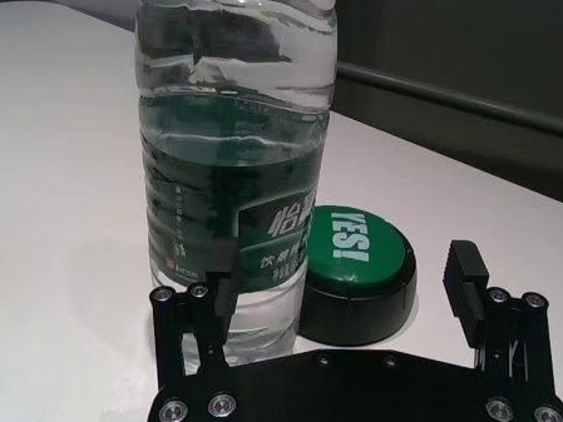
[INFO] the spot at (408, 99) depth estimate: 880 mm.
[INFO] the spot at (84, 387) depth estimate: 235 mm.
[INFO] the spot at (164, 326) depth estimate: 136 mm.
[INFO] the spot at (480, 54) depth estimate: 778 mm.
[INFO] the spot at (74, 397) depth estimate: 231 mm.
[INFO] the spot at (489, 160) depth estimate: 860 mm.
